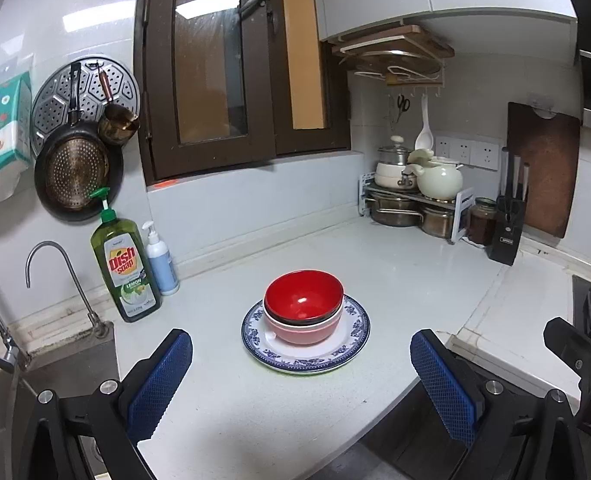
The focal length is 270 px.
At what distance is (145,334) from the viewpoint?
1.528ft

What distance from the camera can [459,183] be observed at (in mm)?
690

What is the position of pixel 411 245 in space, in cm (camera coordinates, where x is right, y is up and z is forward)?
(34.8, -1.3, 74.8)

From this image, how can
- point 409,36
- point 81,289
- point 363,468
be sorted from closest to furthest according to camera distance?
point 81,289 < point 409,36 < point 363,468

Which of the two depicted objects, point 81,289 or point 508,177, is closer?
point 81,289

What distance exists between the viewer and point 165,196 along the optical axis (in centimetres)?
59.2

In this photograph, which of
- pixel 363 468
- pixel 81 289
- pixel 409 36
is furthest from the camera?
pixel 363 468

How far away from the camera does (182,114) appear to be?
60.5cm

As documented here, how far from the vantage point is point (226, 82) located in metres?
0.619

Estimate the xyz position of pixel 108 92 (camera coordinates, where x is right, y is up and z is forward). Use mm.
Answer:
(-402, 325, 405)

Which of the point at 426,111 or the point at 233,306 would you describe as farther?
the point at 426,111

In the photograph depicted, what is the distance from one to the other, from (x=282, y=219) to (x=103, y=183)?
0.525 metres

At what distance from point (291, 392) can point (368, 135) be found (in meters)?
0.901

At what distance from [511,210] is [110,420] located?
777 millimetres

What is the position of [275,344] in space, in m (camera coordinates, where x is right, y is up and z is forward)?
(-0.034, -0.168, 0.410)

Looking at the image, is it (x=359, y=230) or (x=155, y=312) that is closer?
(x=155, y=312)

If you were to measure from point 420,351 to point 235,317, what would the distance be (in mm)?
464

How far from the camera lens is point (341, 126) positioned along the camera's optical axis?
3.101 ft

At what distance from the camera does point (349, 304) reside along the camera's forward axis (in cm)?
47.9

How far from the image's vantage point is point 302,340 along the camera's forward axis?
0.380 metres

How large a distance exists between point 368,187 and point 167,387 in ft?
3.068

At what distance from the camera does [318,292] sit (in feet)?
1.447

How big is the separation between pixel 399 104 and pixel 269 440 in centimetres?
100.1
